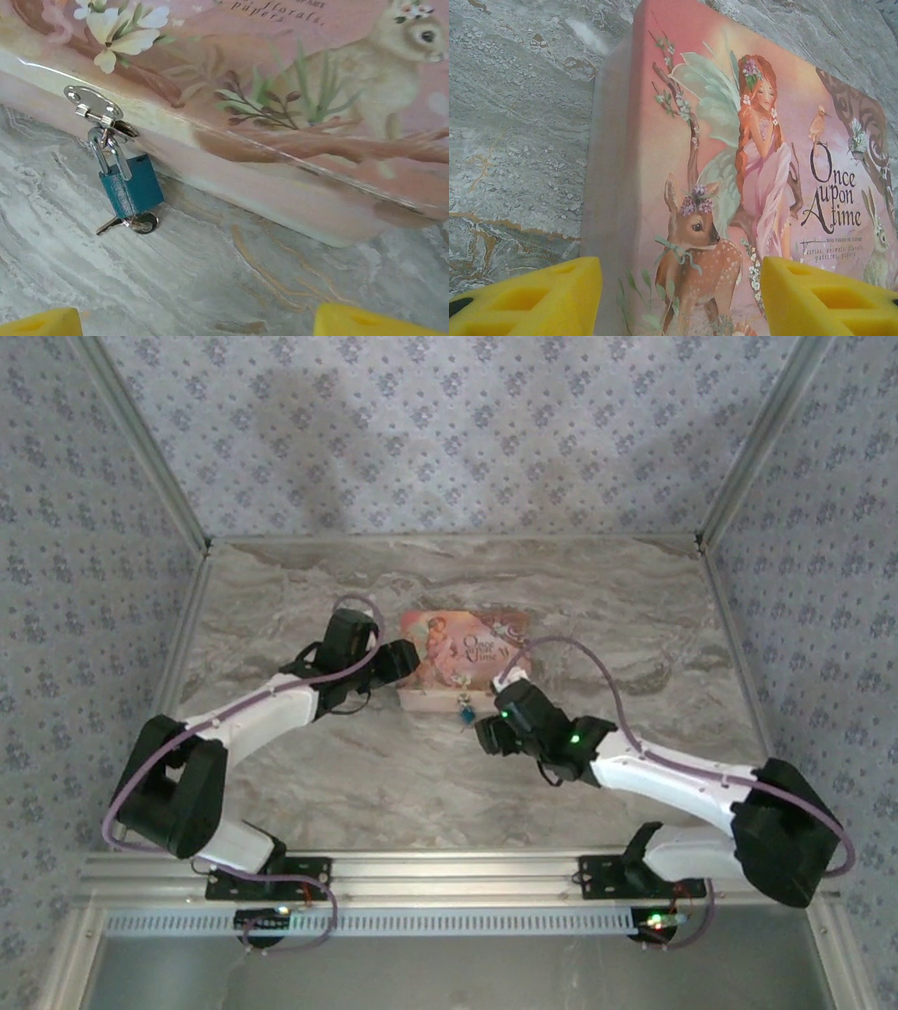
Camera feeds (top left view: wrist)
Input: Is the silver hasp at pixel x=93, y=104 found on the right side of the jaws from the camera's view? (Y/N)
Output: N.
Input: Before approaching the padlock at pixel x=129, y=186, how far must I move horizontally and vertically to be lined up? I need it in centimetres. A rough figure will do.
Output: Left 3 centimeters and up 0 centimeters.
Input: How far forward must the end effector still travel before its fingertips draw even with the silver hasp at pixel x=93, y=104? I need it in centimetres. A rough figure will do.
Output: 6 centimeters.
Input: distance camera the padlock at pixel x=129, y=186
I need it in centimetres. A rough figure will do.
Output: 16 centimeters.
Input: What is the vertical displacement of the silver hasp at pixel x=93, y=104 from the gripper axis in the gripper's frame? I need it in centimetres. A rough figure will do.
Output: Up 5 centimeters.
